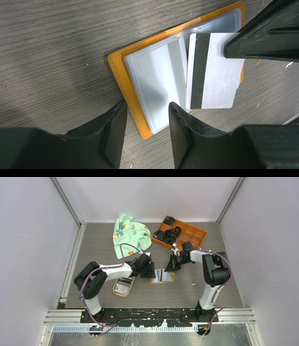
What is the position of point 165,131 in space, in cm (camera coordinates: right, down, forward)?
(2.1, 5.7, 19.0)

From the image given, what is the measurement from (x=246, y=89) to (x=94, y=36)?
0.741 feet

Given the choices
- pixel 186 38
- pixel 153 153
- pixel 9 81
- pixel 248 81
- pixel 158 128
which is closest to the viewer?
pixel 9 81

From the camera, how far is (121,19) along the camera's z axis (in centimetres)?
12.2

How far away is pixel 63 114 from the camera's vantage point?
0.130m

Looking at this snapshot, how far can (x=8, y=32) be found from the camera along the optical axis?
97 mm

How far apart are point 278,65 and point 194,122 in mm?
248

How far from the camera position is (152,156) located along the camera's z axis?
197mm

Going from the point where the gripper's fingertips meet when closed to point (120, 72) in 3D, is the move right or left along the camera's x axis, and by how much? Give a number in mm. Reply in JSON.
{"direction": "left", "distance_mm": 23}

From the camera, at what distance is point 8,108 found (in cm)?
11.1

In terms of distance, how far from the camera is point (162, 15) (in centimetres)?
13.5

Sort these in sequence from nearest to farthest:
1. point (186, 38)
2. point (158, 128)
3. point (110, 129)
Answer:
point (110, 129) → point (186, 38) → point (158, 128)

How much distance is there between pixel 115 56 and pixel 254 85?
22.4 cm

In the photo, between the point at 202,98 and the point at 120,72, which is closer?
the point at 120,72

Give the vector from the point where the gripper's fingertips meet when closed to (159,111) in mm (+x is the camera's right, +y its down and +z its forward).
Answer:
(13, 10, 10)

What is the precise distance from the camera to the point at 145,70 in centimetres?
13.5

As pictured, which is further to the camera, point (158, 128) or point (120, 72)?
point (158, 128)

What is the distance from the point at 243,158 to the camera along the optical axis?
3.6 cm

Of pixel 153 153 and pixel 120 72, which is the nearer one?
pixel 120 72

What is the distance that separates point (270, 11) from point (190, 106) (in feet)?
0.360

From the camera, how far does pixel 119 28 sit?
0.124 metres

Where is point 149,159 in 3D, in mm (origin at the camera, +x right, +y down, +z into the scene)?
(0, 95, 196)

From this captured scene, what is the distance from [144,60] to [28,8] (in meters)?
0.086

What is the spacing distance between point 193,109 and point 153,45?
107 mm

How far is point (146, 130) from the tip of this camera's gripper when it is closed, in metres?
0.036

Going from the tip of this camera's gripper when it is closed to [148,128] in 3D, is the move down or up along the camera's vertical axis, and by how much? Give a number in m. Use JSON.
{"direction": "down", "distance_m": 0.030}

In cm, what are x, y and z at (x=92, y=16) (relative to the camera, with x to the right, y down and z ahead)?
(-4.3, -5.2, 11.3)
